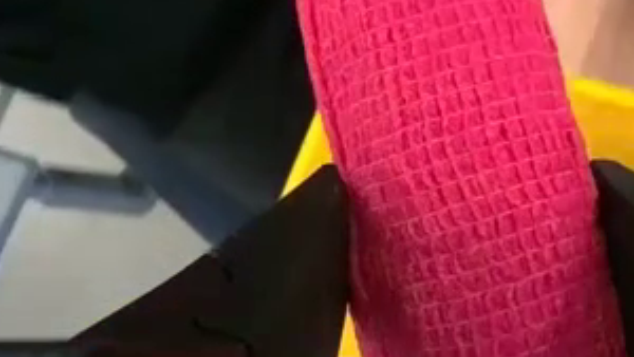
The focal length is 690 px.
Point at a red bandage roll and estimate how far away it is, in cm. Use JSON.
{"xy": [487, 313], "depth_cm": 8.4}
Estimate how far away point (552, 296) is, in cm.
8.4
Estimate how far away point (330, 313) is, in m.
0.087
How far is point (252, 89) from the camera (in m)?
0.582
